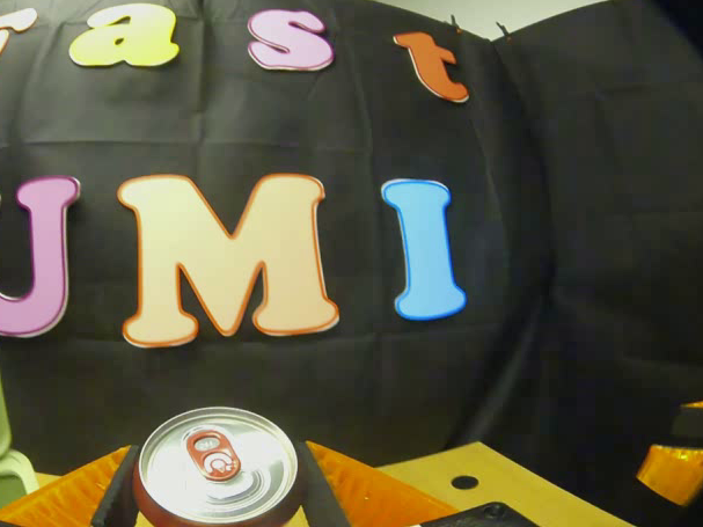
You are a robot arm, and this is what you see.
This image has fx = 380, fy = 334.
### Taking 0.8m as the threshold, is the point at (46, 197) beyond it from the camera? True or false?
false

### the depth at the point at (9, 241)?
approx. 0.421m

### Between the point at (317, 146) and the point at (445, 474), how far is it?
approx. 0.752m

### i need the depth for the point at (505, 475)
approx. 0.587m

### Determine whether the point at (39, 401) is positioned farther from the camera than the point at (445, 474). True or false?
false

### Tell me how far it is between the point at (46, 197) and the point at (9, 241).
approx. 0.114m

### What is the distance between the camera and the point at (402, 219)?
approx. 0.684m

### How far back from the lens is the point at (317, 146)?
approx. 0.660m

